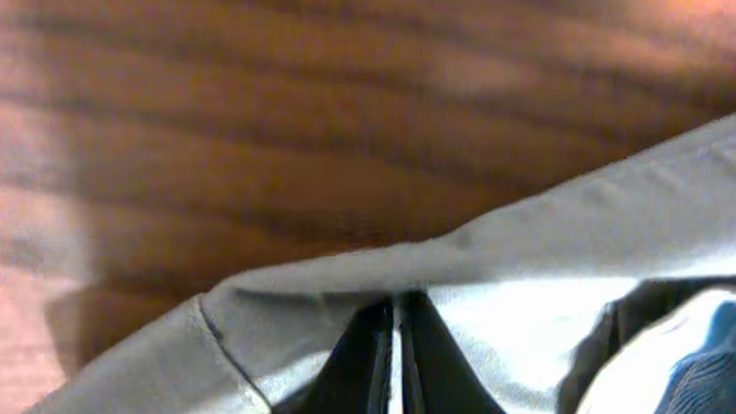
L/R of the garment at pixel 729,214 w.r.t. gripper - right
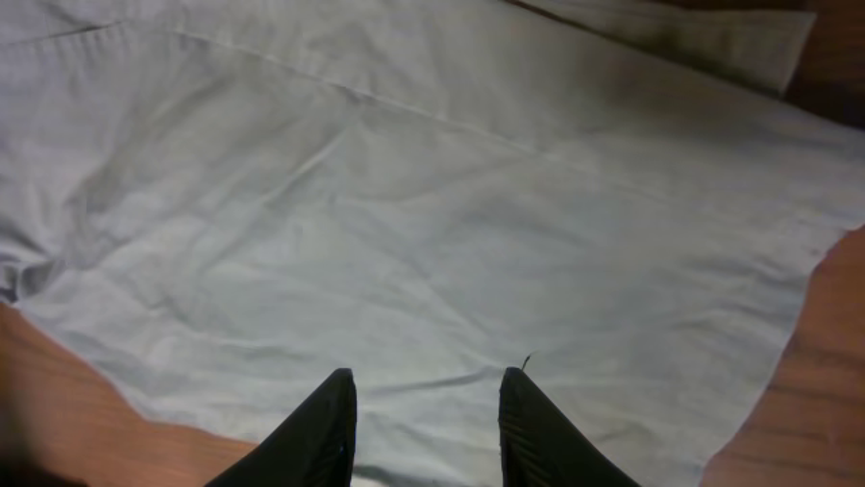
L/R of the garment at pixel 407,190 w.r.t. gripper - left
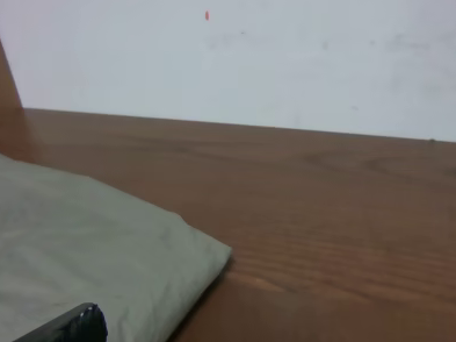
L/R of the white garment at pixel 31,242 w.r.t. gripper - left
